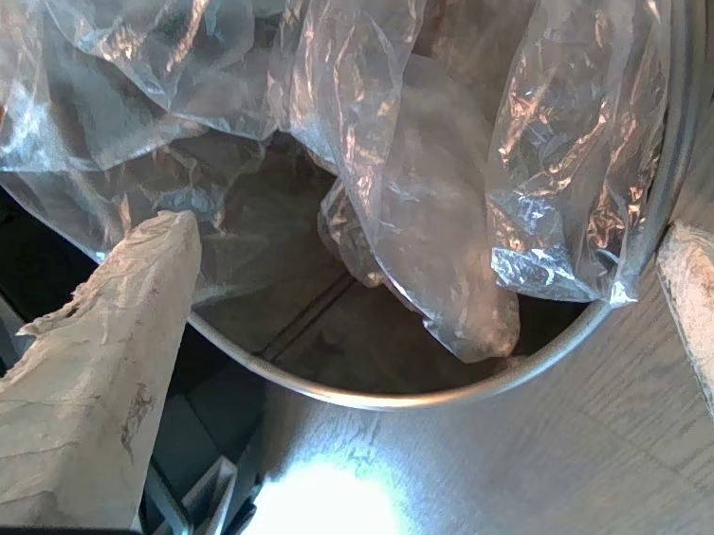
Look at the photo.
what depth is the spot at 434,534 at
0.732m.
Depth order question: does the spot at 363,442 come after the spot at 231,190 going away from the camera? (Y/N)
Y.
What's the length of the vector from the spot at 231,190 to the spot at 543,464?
Looks like 0.522m.
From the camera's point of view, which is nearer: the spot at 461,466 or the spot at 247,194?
The spot at 247,194 is closer to the camera.
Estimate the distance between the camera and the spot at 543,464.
I'd say 0.603m.
